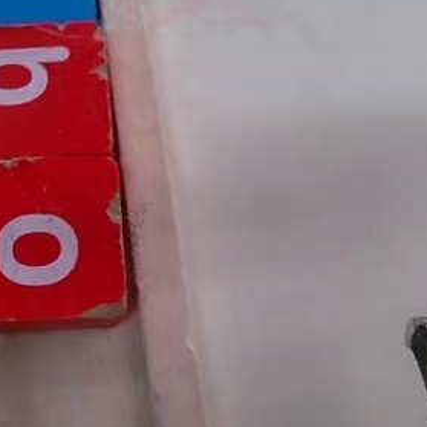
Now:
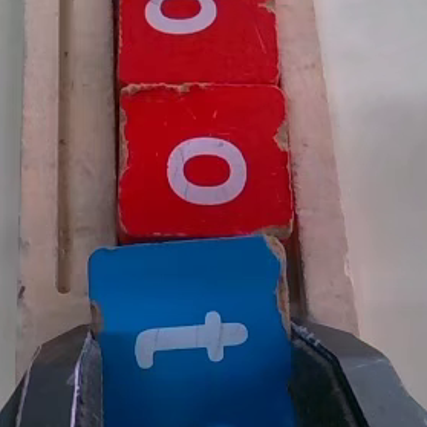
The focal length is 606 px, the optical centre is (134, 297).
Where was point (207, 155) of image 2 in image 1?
[37, 232]
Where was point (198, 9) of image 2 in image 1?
[28, 78]
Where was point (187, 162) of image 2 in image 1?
[16, 242]
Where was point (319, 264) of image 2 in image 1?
[160, 335]
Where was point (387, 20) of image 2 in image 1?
[230, 73]
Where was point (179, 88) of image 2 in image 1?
[8, 163]
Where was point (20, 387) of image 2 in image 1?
on the gripper
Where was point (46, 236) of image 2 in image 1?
out of view
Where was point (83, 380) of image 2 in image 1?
on the gripper
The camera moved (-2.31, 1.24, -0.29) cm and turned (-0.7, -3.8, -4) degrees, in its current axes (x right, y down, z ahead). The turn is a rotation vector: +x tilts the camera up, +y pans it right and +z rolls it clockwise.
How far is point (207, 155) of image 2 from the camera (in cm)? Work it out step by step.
Same point in image 1: (37, 232)
Lens distortion: small
Corrected for the turn = (37, 232) rotated by (0.7, 3.8, 4) degrees = (83, 220)
Parallax in x = 83 − 207 = -124 px
Pixels from centre = 83 − 134 = -51 px
Depth = (focal length × move right − pixels from centre × move ahead) ÷ parallax = (606 × (-2.31) − (-51) × (-0.29)) ÷ (-124) = (-1399.86 − 14.79) ÷ (-124) = -1414.65 ÷ (-124) = 11.4 cm
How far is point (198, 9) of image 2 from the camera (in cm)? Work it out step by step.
Same point in image 1: (28, 78)
Lens distortion: small
Corrected for the turn = (28, 78) rotated by (0.7, 3.8, 4) degrees = (84, 66)
Parallax in x = 84 − 198 = -114 px
Pixels from centre = 84 − 134 = -50 px
Depth = (focal length × move right − pixels from centre × move ahead) ÷ parallax = (606 × (-2.31) − (-50) × (-0.29)) ÷ (-114) = (-1399.86 − 14.5) ÷ (-114) = -1414.36 ÷ (-114) = 12.4 cm
